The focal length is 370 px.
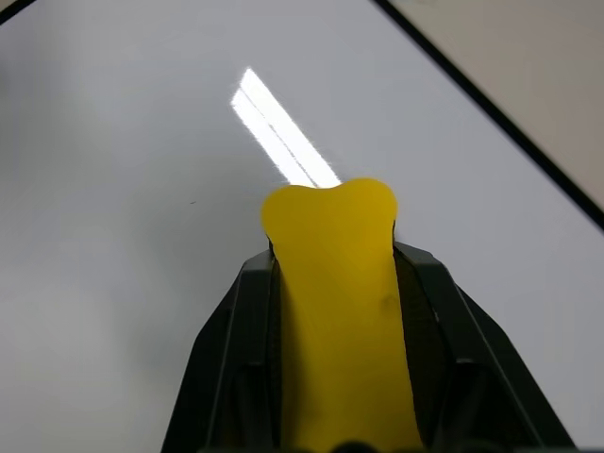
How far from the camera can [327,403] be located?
78 mm

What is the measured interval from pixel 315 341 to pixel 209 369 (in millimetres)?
29

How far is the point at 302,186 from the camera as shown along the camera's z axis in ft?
0.328

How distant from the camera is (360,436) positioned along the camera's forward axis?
0.248 ft

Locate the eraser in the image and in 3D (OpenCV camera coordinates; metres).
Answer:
[339,284], at (0.010, 0.014, 0.088)

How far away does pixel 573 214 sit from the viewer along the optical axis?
105 millimetres

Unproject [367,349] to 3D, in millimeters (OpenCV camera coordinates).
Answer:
(16, 27, 82)

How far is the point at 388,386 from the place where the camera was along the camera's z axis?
0.260 feet

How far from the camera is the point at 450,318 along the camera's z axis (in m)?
0.065

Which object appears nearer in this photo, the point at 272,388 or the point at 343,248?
the point at 272,388

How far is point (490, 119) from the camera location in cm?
11.4

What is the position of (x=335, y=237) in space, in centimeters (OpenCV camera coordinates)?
(0.9, 0.3, 9.2)

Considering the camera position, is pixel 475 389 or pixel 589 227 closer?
pixel 475 389

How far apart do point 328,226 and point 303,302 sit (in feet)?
0.066

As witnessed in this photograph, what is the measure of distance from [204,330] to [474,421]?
5.0 cm

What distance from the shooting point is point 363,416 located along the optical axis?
7.7 cm

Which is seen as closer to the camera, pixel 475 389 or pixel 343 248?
pixel 475 389
